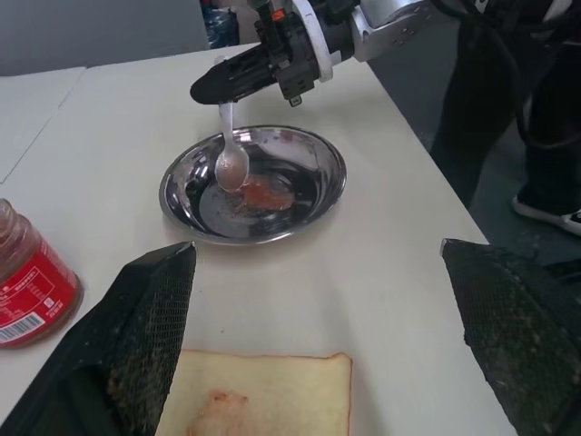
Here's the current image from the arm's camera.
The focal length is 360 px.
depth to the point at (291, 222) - 26 cm
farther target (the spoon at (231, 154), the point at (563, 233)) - The point at (563, 233)
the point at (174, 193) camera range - 27 cm
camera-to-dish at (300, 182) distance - 29 cm
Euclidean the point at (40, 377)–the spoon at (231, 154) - 26 cm
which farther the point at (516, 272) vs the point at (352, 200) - The point at (352, 200)
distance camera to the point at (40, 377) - 6 cm
